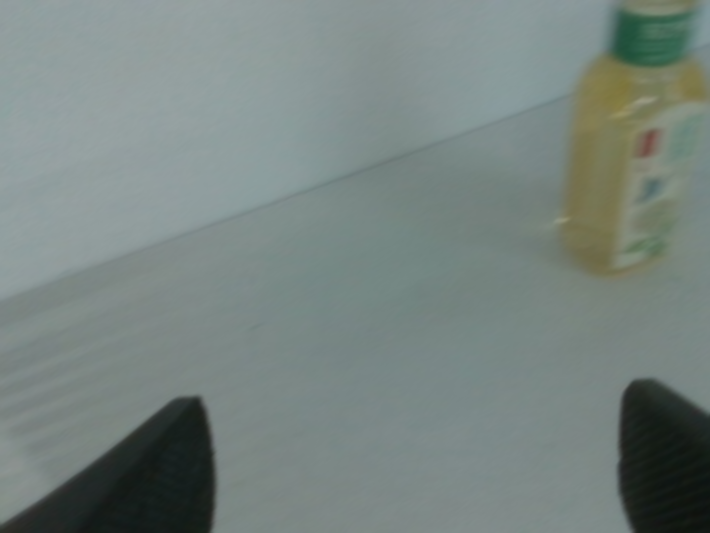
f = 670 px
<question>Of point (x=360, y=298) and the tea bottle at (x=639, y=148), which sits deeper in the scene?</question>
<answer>Point (x=360, y=298).</answer>
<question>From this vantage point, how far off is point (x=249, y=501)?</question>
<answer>About 37.4 centimeters.</answer>
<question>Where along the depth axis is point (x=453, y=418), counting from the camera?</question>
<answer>About 38.7 centimeters.</answer>
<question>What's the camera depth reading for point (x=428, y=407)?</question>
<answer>About 39.5 centimeters.</answer>
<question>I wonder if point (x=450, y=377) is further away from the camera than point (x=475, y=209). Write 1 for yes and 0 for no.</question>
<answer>0</answer>
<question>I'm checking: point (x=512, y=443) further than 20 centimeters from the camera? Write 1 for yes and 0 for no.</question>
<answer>1</answer>
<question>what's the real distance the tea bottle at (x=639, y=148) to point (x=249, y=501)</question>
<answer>About 28.5 centimeters.</answer>
